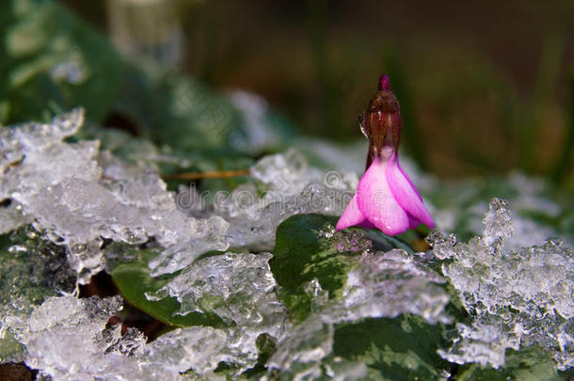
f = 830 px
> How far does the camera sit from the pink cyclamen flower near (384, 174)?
about 10.6 cm
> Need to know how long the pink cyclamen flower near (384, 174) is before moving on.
about 2.0 cm
